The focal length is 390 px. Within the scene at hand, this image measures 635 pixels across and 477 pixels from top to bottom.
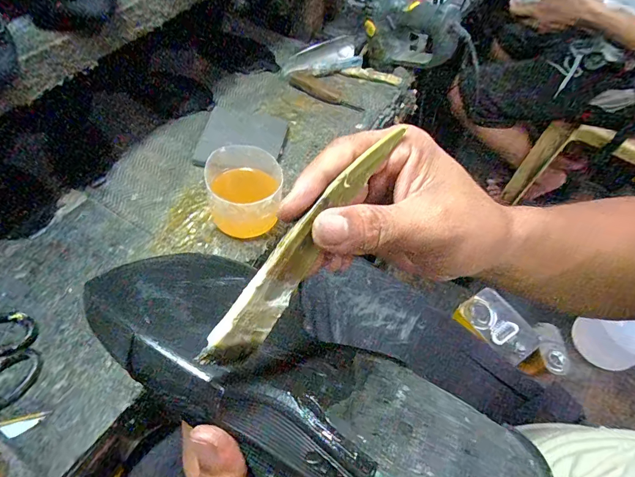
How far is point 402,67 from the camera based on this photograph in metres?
0.73

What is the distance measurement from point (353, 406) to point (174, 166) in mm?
461

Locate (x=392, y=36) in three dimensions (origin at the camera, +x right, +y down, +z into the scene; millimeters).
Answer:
(133, -361, 709)

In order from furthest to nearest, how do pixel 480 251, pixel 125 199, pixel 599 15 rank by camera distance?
pixel 599 15
pixel 125 199
pixel 480 251

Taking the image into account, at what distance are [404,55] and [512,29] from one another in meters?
0.30

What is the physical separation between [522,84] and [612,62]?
17.1 centimetres

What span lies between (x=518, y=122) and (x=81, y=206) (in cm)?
104.4

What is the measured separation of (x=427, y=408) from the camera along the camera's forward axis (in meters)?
0.20

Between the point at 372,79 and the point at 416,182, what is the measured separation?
1.801 ft

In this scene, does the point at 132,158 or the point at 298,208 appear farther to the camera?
the point at 132,158

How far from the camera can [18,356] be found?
0.40 meters

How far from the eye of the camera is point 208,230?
1.598 ft

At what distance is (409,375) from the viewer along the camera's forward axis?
0.22 m

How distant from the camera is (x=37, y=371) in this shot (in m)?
0.39

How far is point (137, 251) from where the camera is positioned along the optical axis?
475 millimetres

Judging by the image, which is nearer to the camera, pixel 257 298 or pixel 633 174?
pixel 257 298

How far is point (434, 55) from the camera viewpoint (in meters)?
0.71

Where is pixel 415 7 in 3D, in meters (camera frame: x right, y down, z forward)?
(0.156, -0.371, 0.639)

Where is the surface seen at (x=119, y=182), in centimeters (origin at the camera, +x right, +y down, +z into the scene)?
(-28.0, -7.9, 53.3)

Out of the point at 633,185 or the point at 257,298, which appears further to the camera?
the point at 633,185

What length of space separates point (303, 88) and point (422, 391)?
0.56m

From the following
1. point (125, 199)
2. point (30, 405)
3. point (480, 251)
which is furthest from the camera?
point (125, 199)

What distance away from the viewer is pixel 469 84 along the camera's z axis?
1.00 metres
